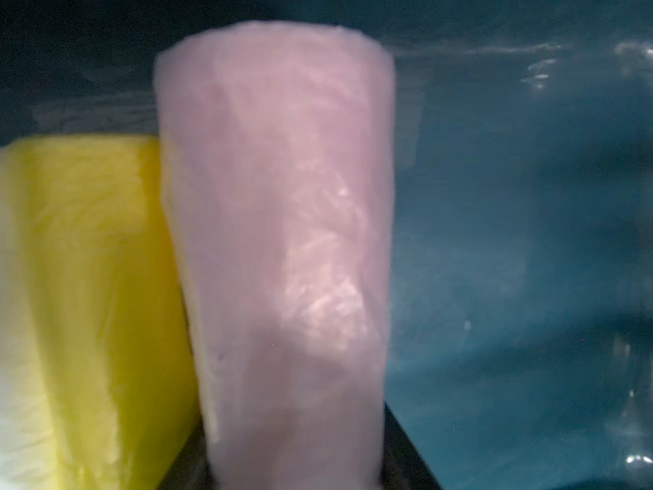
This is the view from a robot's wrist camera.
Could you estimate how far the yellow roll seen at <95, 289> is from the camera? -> 6.5 cm.
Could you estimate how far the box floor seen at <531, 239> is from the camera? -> 13.6 cm.
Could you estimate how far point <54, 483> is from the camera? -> 7.7 cm.
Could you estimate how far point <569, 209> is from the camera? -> 13.7 cm.
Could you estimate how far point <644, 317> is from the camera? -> 15.5 cm.
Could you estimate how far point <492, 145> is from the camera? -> 12.3 cm.
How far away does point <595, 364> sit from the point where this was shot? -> 15.7 cm.
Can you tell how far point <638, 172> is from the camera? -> 13.9 cm.
